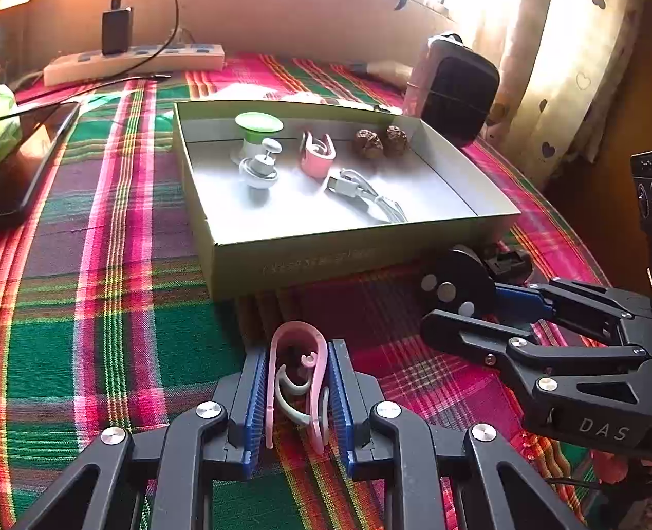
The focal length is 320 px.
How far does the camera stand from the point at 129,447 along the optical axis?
56mm

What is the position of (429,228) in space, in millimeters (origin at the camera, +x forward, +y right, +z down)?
(168, 58, -20)

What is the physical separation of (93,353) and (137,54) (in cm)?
38.6

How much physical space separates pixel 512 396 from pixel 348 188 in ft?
0.56

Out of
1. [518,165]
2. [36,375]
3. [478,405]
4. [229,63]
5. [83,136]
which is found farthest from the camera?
[518,165]

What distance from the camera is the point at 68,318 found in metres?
0.10

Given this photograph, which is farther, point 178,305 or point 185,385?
point 178,305

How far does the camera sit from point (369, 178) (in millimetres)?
245

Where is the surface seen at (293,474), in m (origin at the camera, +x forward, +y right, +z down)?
(0.098, -0.010, 0.077)

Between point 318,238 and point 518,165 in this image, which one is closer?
point 318,238

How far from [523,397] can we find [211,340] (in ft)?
0.41

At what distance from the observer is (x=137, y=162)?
18.1cm

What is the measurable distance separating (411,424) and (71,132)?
300mm

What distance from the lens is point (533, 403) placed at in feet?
0.27

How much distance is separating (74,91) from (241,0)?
0.32m

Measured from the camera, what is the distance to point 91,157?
0.17 meters

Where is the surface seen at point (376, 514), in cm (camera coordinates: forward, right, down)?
(9.4, 2.3, 9.7)

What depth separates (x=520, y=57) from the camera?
39.2 cm

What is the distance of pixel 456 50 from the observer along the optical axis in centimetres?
27.9

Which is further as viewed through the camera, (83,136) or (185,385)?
(83,136)

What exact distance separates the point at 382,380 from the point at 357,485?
49 mm

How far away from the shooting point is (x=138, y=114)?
225 millimetres

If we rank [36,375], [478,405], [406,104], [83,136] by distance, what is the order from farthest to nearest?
[406,104] > [83,136] > [478,405] > [36,375]
